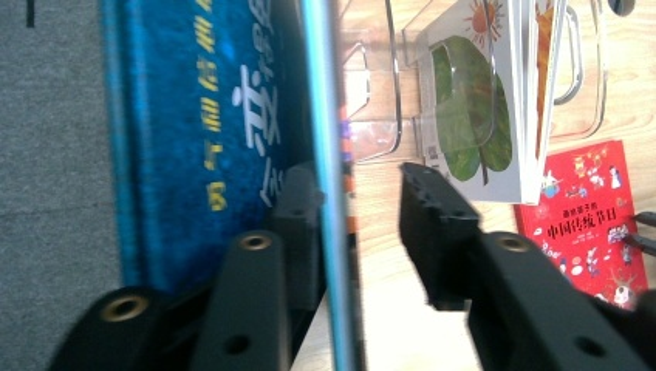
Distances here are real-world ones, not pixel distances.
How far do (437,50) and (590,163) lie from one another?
0.889 ft

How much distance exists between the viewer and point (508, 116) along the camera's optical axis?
0.247 metres

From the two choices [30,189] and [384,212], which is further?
[30,189]

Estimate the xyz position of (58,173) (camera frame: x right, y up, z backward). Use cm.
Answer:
(-67.7, 2.9, -83.5)

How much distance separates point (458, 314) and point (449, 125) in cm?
22.0

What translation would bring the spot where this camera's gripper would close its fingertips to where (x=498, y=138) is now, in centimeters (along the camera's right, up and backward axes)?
(12.3, 4.4, -14.6)

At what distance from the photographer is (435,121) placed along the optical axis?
33.3 centimetres

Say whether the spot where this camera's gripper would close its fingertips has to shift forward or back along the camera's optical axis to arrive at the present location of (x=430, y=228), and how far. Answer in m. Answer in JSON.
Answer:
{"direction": "back", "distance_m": 0.029}

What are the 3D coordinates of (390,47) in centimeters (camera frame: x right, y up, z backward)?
(6.9, 15.2, -36.6)

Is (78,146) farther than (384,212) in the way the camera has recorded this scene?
Yes

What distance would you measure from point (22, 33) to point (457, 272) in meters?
1.136

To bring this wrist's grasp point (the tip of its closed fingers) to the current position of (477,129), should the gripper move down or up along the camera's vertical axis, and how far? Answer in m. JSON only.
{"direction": "up", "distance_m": 0.054}

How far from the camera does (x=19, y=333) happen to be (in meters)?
0.812

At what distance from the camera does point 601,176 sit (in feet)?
1.397

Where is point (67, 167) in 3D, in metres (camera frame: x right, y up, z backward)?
(-0.658, 0.045, -0.840)

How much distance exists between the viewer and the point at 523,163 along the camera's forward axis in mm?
245

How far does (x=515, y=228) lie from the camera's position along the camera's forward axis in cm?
40.5

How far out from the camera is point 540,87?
0.252 m

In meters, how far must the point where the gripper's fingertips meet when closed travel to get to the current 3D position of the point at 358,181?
0.245

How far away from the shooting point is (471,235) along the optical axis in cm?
7.9

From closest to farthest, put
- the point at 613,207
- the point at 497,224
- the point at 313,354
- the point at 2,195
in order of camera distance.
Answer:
1. the point at 313,354
2. the point at 497,224
3. the point at 613,207
4. the point at 2,195

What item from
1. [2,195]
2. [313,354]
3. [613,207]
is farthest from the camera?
[2,195]

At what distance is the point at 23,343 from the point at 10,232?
0.899 ft

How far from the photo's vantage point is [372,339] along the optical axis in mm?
360

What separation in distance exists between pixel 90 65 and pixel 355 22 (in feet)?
2.689

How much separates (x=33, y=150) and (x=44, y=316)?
41.1 centimetres

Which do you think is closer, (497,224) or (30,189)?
(497,224)
